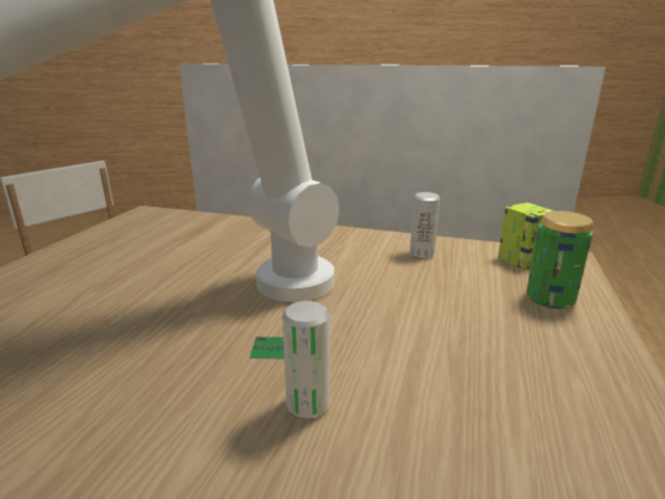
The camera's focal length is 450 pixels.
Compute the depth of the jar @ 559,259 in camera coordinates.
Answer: 0.734 m.
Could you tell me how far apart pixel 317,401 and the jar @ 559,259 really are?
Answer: 0.468 m.
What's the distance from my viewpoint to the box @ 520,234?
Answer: 0.904 m.
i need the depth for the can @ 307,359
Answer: 0.497 m.
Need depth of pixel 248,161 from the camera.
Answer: 1.476 m.
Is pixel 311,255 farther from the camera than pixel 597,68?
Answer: No.
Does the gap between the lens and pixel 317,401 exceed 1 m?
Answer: No.
